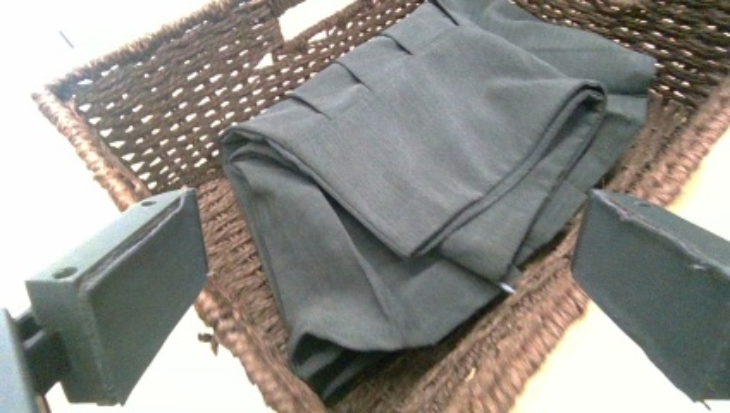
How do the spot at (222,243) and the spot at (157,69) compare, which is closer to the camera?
The spot at (157,69).
